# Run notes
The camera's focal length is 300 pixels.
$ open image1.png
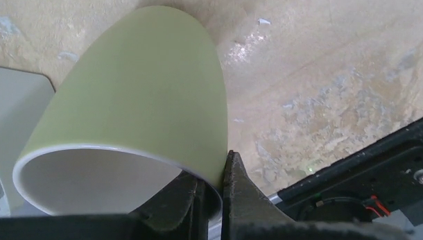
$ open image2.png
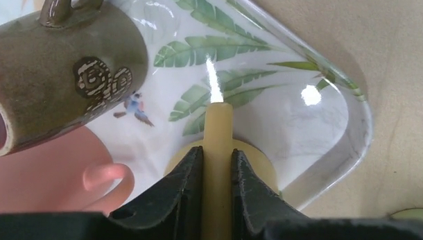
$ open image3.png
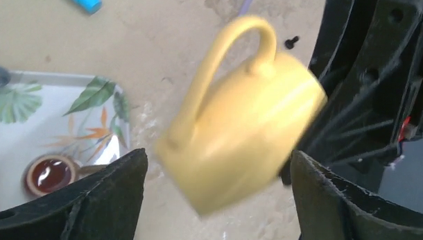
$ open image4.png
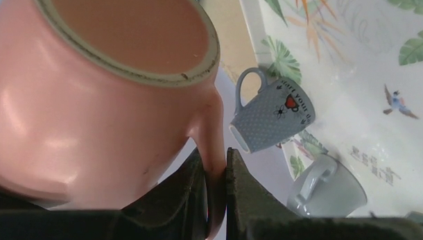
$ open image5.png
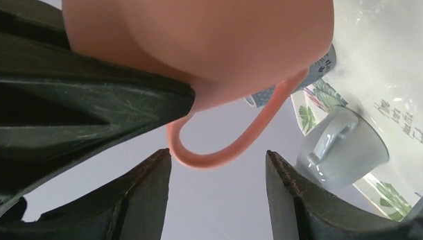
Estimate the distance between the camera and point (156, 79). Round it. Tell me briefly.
About 4 inches.
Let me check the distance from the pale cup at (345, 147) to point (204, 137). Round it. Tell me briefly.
About 11 inches apart.
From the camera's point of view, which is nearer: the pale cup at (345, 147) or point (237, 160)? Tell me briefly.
The pale cup at (345, 147), it seems.
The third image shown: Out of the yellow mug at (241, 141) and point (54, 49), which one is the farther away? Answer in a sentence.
Point (54, 49) is more distant.
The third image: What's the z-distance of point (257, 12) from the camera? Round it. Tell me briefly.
Roughly 23 inches from the viewpoint.
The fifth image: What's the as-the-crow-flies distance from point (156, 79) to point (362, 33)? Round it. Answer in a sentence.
I get 7 inches.
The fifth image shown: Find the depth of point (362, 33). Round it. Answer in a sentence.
It's roughly 9 inches from the lens.
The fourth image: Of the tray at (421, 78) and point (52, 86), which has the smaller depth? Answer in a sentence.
Point (52, 86) is closer.
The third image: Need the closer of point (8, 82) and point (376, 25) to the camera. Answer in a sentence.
Point (376, 25) is closer.
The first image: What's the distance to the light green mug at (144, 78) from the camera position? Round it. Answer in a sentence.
The camera is 4 inches from the light green mug at (144, 78).
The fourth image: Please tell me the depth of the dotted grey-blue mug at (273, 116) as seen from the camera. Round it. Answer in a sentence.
It's about 13 inches away.
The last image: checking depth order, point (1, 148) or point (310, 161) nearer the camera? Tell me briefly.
Looks like point (1, 148).
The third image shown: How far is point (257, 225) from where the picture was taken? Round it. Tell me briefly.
Around 19 inches.
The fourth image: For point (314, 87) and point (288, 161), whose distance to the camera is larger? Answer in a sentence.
The farther one is point (288, 161).
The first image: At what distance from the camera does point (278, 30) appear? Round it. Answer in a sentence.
I'd estimate 7 inches.
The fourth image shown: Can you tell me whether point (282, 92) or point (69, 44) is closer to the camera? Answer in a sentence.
Point (69, 44) sits closer.
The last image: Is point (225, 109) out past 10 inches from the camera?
Yes
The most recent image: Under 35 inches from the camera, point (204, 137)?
Yes
